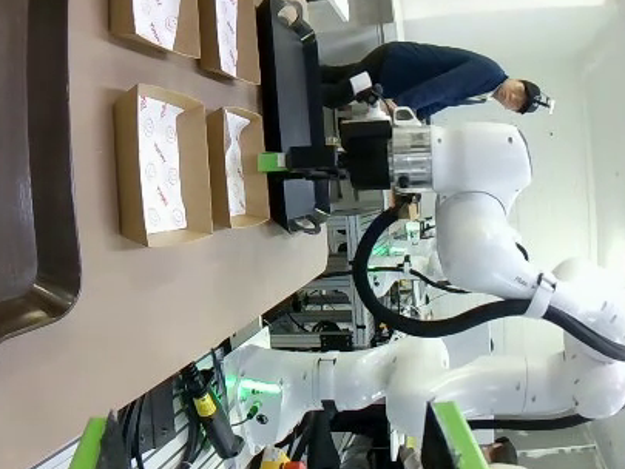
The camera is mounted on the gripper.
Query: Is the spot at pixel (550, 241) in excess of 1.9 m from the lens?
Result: Yes
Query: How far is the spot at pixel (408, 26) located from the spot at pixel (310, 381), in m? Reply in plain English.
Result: That's roughly 3.78 m.
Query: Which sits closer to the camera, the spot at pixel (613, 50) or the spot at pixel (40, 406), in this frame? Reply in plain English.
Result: It looks like the spot at pixel (40, 406) is nearer.
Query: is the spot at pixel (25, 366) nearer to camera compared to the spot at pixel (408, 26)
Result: Yes
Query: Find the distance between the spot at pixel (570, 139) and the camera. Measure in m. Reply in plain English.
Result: The camera is 4.60 m from the spot at pixel (570, 139).
